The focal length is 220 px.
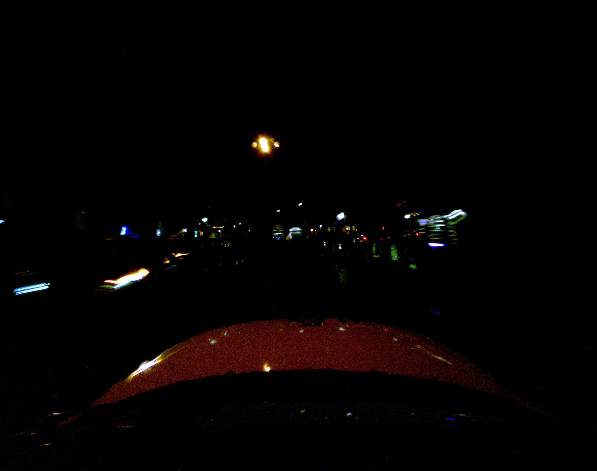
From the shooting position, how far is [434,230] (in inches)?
341

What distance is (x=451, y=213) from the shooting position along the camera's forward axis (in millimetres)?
7713

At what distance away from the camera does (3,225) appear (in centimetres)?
818

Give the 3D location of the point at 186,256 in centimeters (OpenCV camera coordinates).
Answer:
(-274, 53, 525)

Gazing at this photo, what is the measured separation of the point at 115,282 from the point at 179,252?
4.95 ft

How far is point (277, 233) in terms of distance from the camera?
32.1m

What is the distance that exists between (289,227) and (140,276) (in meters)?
30.1

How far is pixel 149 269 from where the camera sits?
4.20m

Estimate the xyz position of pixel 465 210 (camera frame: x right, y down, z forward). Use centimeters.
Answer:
(497, -71, 680)

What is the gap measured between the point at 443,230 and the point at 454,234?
0.35m

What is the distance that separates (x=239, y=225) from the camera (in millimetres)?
33087

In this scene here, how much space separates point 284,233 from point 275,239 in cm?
148

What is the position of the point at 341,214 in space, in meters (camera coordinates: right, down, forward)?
(3.99, -1.98, 22.99)

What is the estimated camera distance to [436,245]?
8.28 metres

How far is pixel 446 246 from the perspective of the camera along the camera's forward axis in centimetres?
767

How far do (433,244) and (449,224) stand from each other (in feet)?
3.12

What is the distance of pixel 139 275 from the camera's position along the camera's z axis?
4.01 meters
